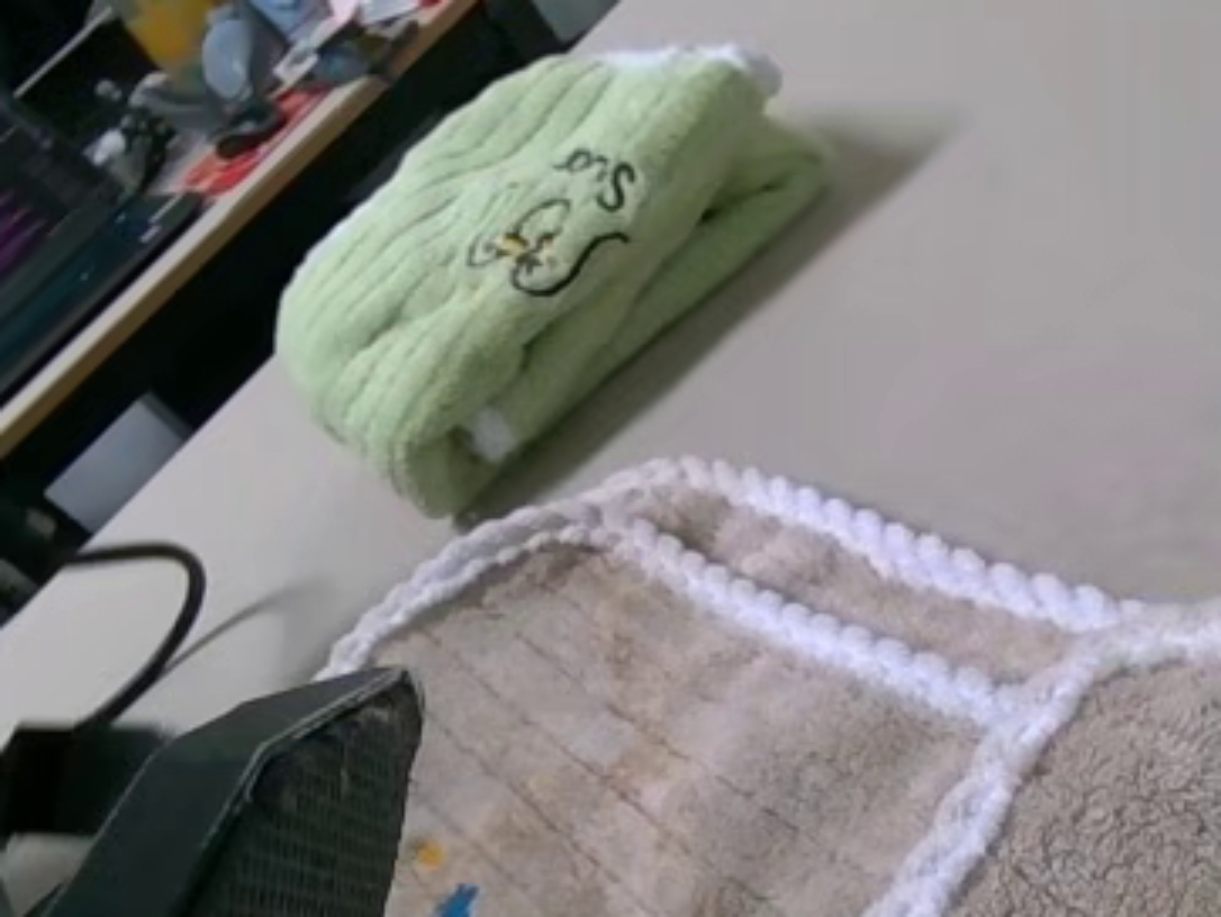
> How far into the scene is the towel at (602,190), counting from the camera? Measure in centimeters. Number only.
36.0
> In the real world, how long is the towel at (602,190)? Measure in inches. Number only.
6.3
